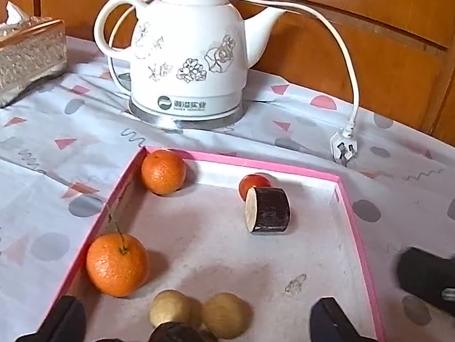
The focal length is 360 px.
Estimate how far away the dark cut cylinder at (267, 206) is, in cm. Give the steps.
Physical size ≈ 3.4 cm
Edge pixels: (267, 187), (267, 233)
Apparent size = 233 - 187 = 46 px
Depth = focal length · physical size / apparent size = 360 · 3.4 / 46 = 26.6 cm
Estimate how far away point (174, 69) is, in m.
0.38
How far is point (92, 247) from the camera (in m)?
0.21
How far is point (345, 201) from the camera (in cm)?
28.2
